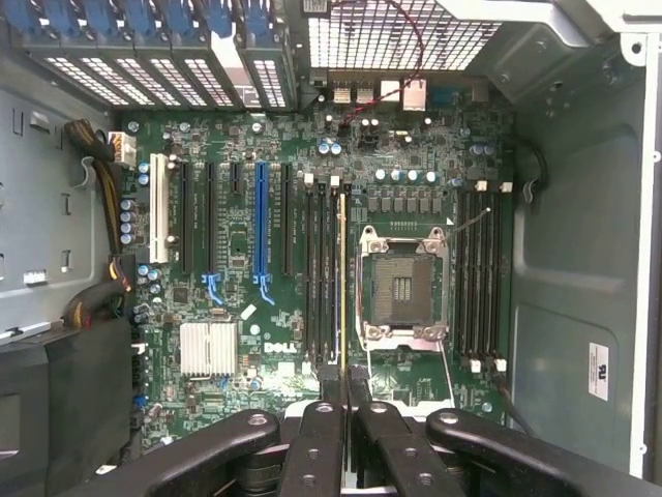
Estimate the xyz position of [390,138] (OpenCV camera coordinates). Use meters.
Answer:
(0.050, -0.094, 0.333)

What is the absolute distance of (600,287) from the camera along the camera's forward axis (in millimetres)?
233

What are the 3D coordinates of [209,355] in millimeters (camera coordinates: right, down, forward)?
(-98, 83, 331)

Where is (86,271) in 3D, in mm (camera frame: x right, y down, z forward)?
(-179, 13, 297)

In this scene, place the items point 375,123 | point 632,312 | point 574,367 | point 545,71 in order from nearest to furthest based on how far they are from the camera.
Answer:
point 632,312 → point 545,71 → point 574,367 → point 375,123

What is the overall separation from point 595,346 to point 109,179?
351 mm

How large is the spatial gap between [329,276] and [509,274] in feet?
0.490

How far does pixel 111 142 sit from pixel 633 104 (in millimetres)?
327

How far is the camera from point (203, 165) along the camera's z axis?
0.331 m

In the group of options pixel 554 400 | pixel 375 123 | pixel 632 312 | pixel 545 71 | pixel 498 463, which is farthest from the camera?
pixel 375 123

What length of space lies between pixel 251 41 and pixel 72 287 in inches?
8.01

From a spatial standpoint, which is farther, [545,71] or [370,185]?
[370,185]

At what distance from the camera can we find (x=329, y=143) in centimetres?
33.2

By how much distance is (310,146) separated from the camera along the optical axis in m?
0.332

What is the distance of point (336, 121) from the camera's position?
0.331m

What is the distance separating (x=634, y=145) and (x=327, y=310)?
0.227m

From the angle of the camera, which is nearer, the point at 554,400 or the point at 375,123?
the point at 554,400

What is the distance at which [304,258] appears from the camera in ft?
1.093

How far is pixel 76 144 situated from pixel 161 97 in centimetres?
6.9

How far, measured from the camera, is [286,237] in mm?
332

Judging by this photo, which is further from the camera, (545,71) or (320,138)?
(320,138)

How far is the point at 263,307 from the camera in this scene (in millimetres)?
336

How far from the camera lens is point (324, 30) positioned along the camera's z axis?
0.240 metres
